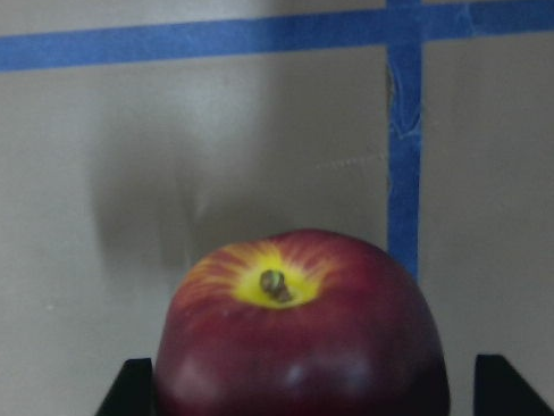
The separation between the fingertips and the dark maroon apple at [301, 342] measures 51 mm.
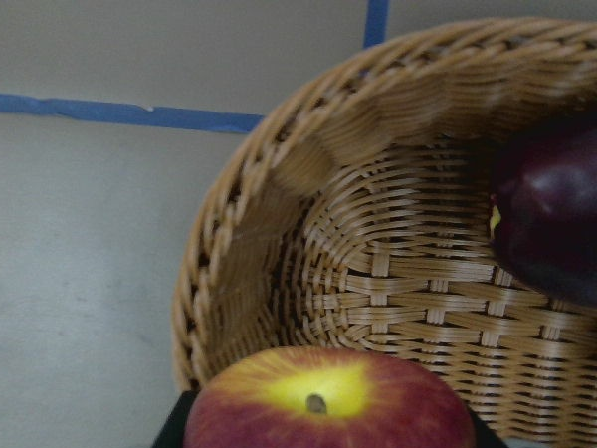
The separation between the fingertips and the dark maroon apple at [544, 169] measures 122 mm.
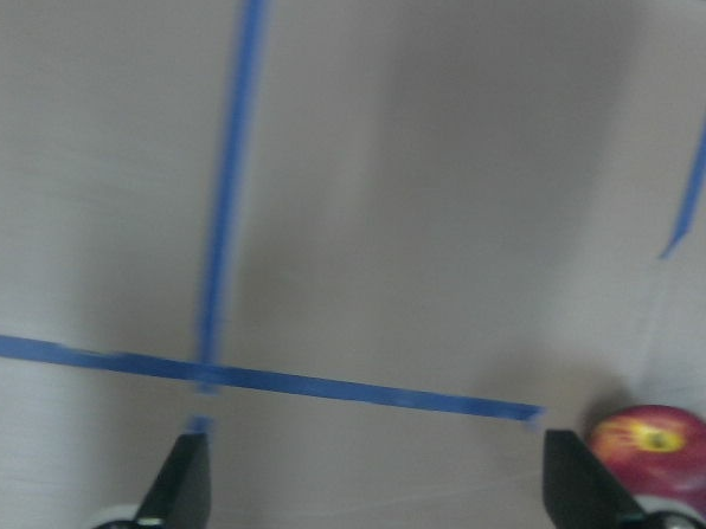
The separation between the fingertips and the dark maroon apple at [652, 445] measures 192 mm.
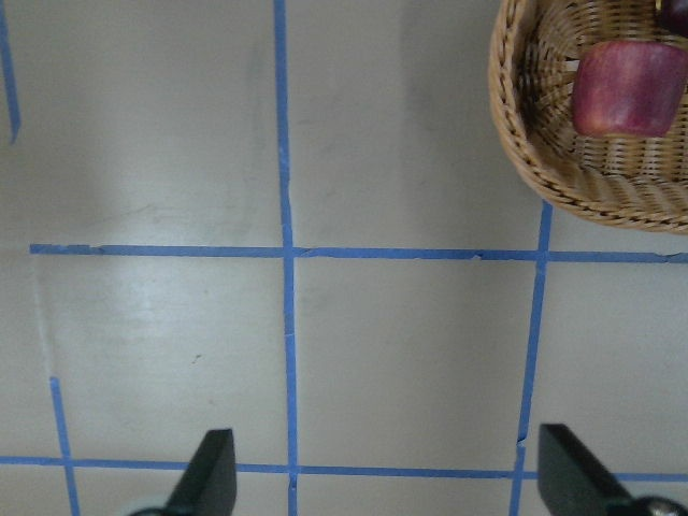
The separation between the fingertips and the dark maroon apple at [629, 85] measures 317 mm.
